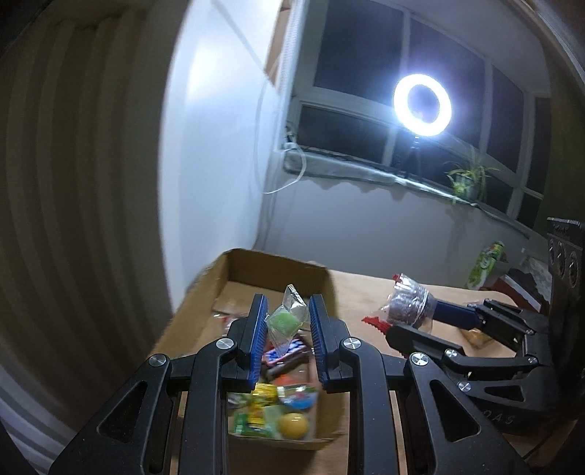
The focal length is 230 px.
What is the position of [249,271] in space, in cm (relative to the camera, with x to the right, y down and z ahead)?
(-6.0, 4.6, 35.3)

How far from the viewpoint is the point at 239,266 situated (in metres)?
0.350

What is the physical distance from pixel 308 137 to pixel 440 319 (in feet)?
4.923

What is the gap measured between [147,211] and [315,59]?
1588 millimetres

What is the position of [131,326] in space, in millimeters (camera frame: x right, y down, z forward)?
(-200, 107, 222)

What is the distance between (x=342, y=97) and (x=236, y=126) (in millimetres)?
1311

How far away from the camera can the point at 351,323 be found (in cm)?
31.9

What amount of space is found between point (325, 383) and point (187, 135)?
0.206 metres

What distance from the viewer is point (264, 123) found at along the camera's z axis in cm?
52.6

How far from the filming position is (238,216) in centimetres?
47.3

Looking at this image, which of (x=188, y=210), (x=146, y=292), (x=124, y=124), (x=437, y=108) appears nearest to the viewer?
(x=124, y=124)

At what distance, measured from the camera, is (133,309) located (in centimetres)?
20.4

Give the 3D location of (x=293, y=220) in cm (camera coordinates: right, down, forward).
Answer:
(2.1, -8.3, 84.3)

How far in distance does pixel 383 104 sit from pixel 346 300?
1.484m

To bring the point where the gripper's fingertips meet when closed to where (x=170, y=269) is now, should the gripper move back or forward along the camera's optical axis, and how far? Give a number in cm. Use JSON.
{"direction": "forward", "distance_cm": 5.2}

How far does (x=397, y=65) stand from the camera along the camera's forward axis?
1.089 metres

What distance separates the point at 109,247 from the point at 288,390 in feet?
0.730

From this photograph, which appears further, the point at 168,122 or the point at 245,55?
the point at 245,55

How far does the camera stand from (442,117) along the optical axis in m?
0.666

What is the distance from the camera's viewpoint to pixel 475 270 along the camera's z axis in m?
0.876

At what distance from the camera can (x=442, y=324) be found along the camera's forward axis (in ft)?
1.087

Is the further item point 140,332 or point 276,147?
point 276,147

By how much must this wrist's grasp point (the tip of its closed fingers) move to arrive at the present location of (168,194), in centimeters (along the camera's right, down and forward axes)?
(-9.5, -7.3, 2.7)

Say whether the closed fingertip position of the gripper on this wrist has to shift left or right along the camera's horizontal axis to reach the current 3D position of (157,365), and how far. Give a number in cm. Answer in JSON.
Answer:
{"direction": "left", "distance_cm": 4.6}

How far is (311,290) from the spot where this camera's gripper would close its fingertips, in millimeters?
231

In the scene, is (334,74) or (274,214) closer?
(274,214)

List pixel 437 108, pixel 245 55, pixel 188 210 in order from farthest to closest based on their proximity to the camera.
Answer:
pixel 437 108 → pixel 245 55 → pixel 188 210
